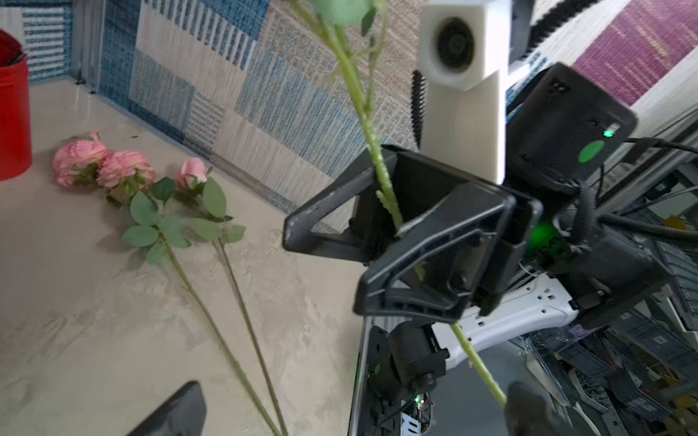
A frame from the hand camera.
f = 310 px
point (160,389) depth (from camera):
14.1 inches.
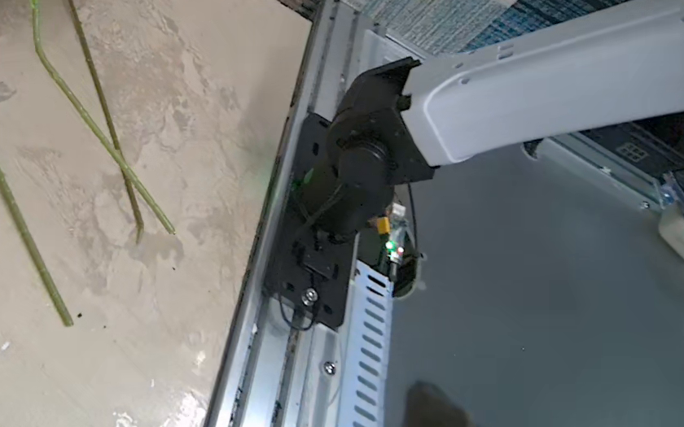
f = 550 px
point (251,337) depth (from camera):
17.2 inches.
